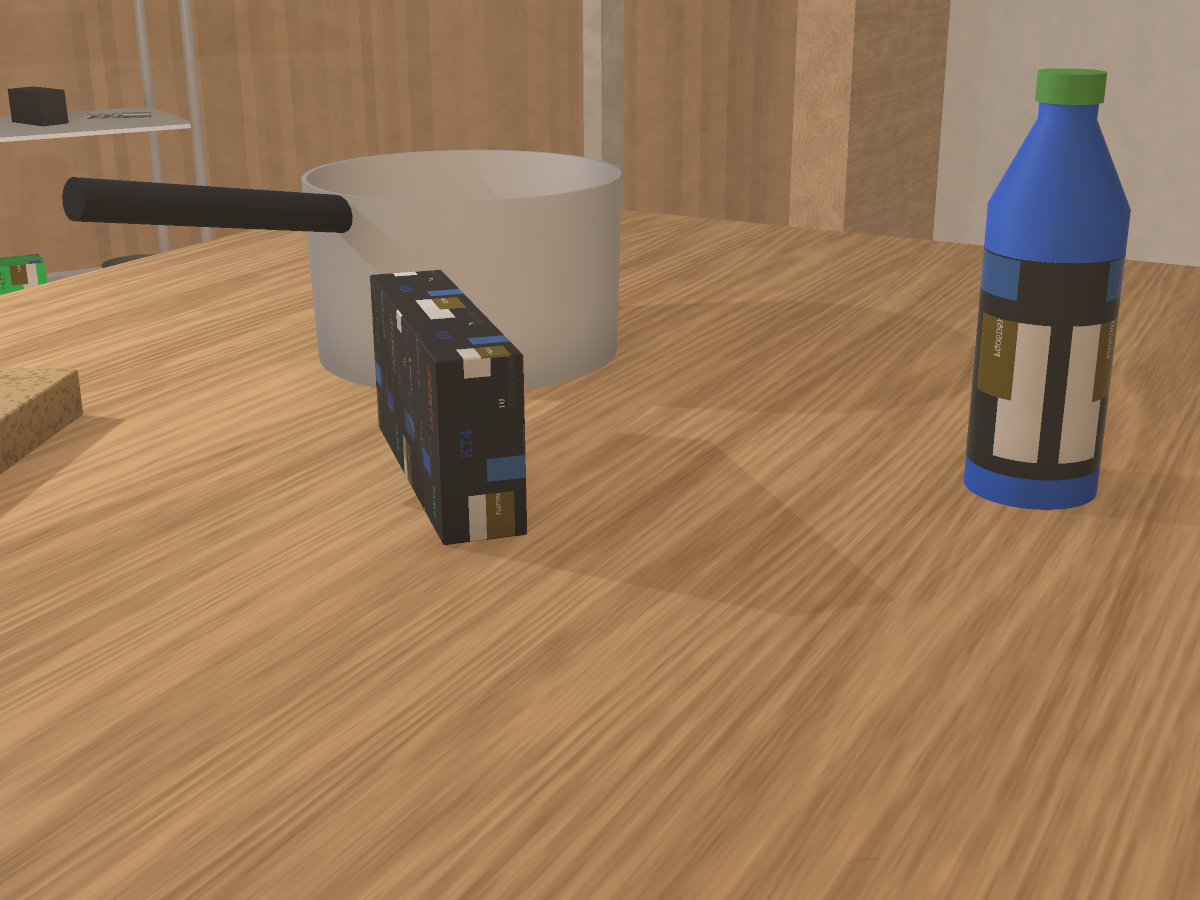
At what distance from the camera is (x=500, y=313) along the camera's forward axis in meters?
0.857

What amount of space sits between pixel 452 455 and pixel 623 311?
1.400ft

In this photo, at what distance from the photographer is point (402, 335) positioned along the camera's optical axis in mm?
705

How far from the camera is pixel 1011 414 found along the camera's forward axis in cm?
68.9

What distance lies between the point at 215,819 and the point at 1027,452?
41.2 centimetres

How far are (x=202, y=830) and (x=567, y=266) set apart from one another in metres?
0.484

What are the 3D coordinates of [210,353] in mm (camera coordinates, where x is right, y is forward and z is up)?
(-254, 955, 63)

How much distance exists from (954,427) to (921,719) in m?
0.325

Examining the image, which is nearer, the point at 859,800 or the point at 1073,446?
the point at 859,800

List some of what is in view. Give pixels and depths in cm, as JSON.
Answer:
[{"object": "bottle", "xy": [1049, 306], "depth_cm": 66.6}, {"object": "pot", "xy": [479, 245], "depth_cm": 84.0}]

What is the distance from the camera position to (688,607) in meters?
0.601

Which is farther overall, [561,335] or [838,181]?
[838,181]

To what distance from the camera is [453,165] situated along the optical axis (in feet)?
3.333

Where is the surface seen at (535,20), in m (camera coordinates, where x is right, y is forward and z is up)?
(-0.170, 3.878, 1.135)

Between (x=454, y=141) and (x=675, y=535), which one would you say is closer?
(x=675, y=535)

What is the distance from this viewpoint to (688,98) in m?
4.202

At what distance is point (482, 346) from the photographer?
0.652m

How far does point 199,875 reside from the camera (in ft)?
1.422
